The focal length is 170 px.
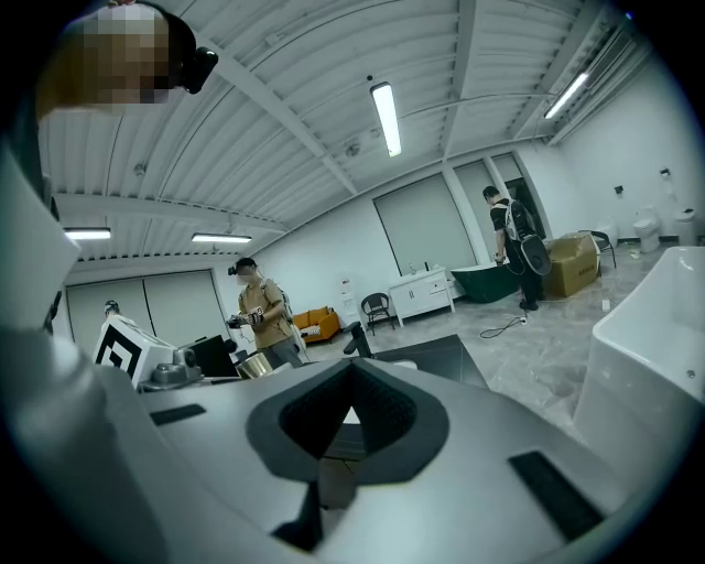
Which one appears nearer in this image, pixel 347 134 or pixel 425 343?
pixel 425 343

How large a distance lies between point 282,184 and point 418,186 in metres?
2.651

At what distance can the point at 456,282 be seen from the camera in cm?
292.7

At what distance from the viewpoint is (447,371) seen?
0.450 m

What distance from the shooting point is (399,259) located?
3371mm

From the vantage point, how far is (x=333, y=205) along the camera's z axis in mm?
3361

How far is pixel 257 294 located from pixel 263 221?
247.9cm

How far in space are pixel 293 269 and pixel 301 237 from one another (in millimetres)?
820

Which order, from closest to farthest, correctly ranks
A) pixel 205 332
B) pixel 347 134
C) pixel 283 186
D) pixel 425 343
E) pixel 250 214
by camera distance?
pixel 425 343
pixel 347 134
pixel 283 186
pixel 250 214
pixel 205 332

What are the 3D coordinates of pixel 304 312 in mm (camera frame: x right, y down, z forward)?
(-1206, 868, 4091)

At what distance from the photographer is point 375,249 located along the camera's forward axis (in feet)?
11.348

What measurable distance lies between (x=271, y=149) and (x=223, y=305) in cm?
401.4

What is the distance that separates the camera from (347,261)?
11.927 ft

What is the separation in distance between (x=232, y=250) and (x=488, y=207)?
6.360 metres

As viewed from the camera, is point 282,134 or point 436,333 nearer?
point 282,134

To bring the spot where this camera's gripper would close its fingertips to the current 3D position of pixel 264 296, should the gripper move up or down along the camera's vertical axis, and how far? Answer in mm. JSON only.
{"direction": "down", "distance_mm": 115}

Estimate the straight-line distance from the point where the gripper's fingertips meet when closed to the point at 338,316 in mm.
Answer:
3807

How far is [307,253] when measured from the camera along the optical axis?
3.900m

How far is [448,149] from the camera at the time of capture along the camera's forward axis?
2319 millimetres

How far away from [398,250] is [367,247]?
651mm

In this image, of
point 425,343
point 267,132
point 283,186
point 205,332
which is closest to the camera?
point 425,343

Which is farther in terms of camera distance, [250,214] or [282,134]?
[250,214]

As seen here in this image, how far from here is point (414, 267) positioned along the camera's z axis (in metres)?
3.293

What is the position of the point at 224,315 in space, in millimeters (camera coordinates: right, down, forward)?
(-3458, 1016, 3811)

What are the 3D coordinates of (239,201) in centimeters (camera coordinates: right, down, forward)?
(-185.9, -127.4, 230.9)

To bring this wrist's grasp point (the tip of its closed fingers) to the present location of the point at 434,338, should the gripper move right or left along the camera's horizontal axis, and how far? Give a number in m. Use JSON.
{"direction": "right", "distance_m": 1.121}

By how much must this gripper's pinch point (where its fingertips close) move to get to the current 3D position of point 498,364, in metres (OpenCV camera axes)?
(1.302, 0.710, 0.992)
